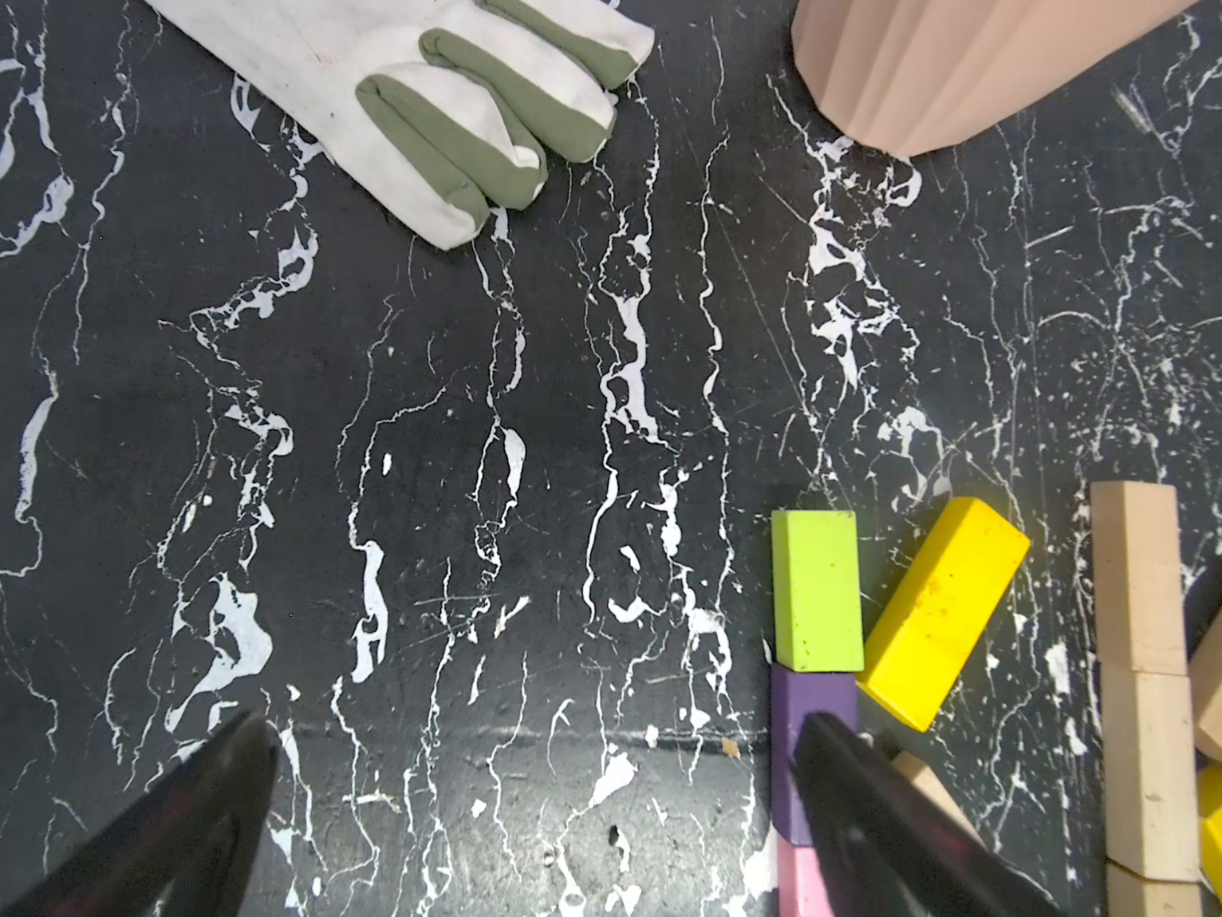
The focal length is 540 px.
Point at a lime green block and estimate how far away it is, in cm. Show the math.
Location: (816, 576)
Edge pixels: (774, 592), (859, 589)
Size in the image = sqrt((859 - 774)^2 + (592 - 589)^2) = 85 px
Physical size ≈ 3.3 cm
Depth = focal length * physical size / size in the image = 540 * 3.3 / 85 = 21.0 cm
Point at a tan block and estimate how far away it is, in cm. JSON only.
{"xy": [1145, 702], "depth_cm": 22.3}
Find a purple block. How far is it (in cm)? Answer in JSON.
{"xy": [806, 693], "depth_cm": 21.4}
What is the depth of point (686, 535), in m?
0.233
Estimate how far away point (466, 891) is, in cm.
21.1
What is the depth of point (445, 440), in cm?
23.2
